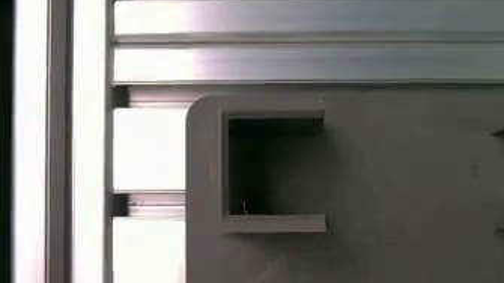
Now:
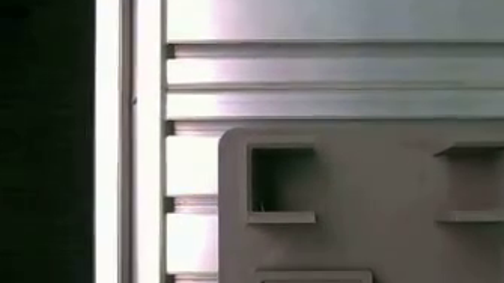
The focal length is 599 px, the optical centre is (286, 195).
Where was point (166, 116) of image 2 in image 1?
[113, 80]
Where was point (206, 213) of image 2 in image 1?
[170, 216]
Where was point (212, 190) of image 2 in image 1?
[178, 184]
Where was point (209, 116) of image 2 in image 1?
[173, 80]
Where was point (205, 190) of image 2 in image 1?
[168, 184]
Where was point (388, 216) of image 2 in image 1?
[428, 220]
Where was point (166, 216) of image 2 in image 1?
[112, 220]
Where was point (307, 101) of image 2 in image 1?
[312, 59]
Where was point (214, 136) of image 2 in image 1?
[180, 108]
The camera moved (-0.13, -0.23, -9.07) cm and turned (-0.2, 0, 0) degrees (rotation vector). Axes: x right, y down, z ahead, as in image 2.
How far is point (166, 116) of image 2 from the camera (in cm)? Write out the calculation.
In image 1: (113, 80)
Lens distortion: small
With the camera's turn undone = (113, 80) rotated by (0.2, 0, 0) degrees = (113, 78)
Shift in x = 113 - 166 = -53 px
Pixels from centre = 113 - 286 = -173 px
Depth = (focal length * move right - pixels from centre * move ahead) / shift = (599 * (-0.13) - (-173) * (-9.07)) / (-53) = (-77.87 - 1569.11) / (-53) = -1646.98 / (-53) = 31.1 cm
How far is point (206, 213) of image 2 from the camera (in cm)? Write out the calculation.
In image 1: (170, 216)
Lens distortion: small
With the camera's turn undone = (170, 216) rotated by (0.2, 0, 0) degrees = (170, 214)
Shift in x = 170 - 206 = -36 px
Pixels from centre = 170 - 286 = -116 px
Depth = (focal length * move right - pixels from centre * move ahead) / shift = (599 * (-0.13) - (-116) * (-9.07)) / (-36) = (-77.87 - 1052.12) / (-36) = -1129.99 / (-36) = 31.4 cm
